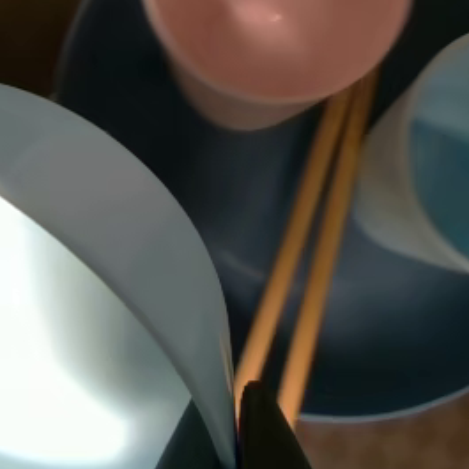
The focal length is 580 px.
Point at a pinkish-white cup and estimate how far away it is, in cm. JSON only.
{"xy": [229, 11], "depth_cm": 24.2}
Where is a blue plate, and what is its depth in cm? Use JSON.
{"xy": [429, 330], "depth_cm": 22.5}
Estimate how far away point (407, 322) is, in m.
0.231
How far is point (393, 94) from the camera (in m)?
0.248
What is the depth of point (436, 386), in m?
0.201
